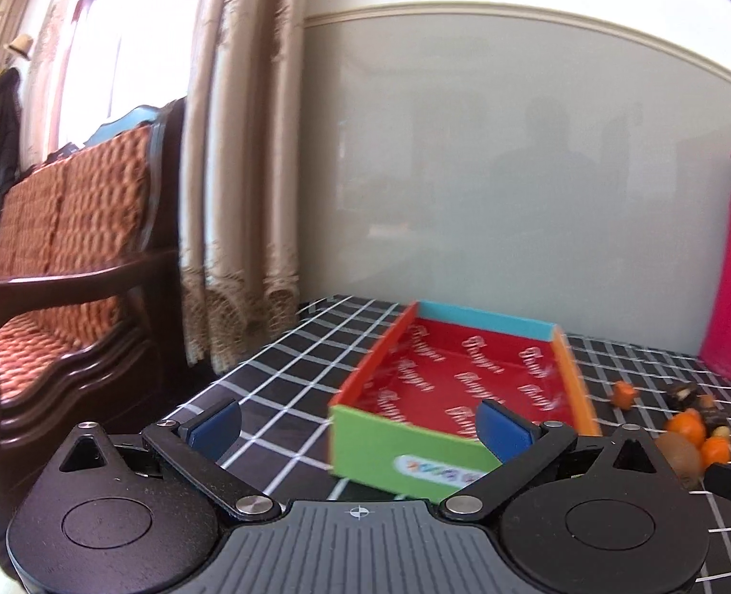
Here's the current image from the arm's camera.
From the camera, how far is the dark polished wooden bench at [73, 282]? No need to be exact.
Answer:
The camera is 0.39 m from the dark polished wooden bench at [73, 282].
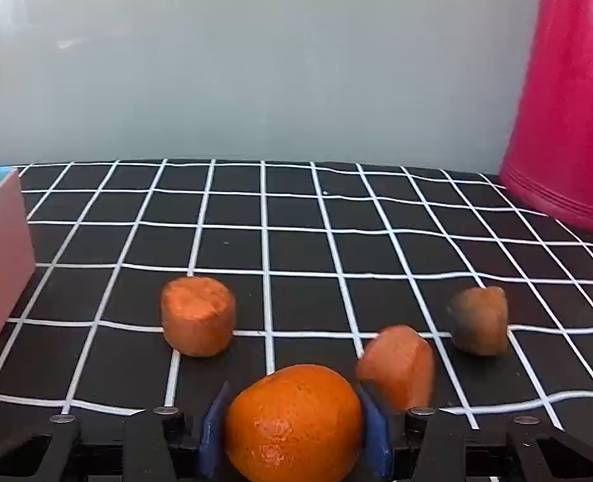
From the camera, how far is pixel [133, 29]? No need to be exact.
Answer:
The camera is 0.35 m from pixel [133, 29].
